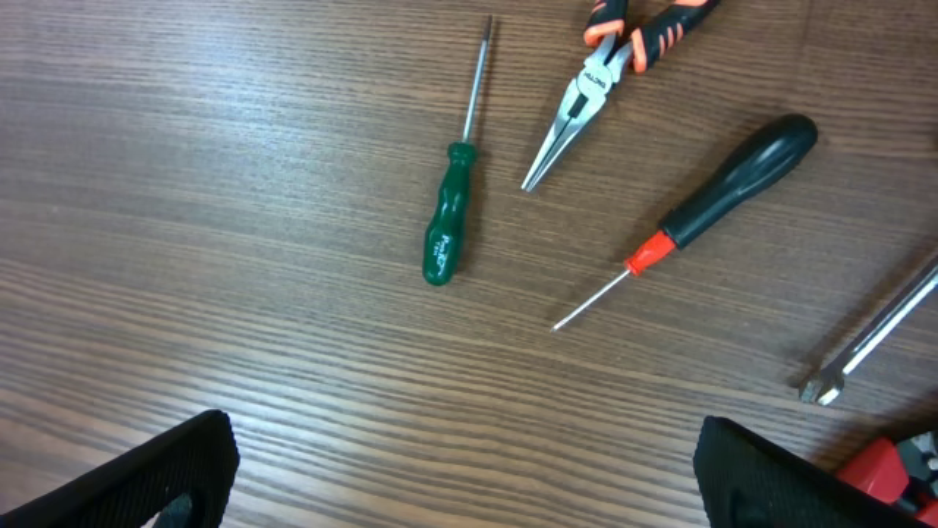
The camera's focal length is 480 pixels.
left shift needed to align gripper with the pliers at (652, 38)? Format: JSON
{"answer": false}
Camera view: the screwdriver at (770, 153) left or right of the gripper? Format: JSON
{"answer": "right"}
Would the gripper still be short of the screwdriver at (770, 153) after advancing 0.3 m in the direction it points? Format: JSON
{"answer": false}
